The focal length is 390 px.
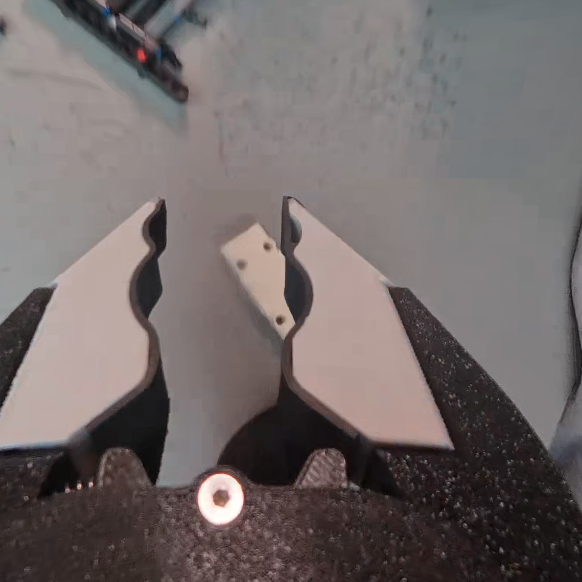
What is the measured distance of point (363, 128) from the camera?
8.64 inches

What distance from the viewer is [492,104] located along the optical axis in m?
0.249

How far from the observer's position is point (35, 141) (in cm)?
16.2

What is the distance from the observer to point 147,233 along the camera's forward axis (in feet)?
0.357

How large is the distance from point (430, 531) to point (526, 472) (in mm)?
22

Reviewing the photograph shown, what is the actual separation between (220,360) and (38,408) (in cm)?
12.3

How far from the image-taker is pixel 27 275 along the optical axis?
0.522 ft

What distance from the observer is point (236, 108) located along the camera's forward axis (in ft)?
0.644

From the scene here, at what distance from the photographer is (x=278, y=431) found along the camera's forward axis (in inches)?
7.30

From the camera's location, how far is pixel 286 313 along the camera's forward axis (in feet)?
0.622

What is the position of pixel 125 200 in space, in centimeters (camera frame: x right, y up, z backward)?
(-8.1, 4.4, -17.5)

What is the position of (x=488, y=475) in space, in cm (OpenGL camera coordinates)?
(2.8, -2.6, -6.7)

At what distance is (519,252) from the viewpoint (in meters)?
0.245

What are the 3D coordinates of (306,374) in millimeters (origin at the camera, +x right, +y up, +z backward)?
(2, -15, -77)
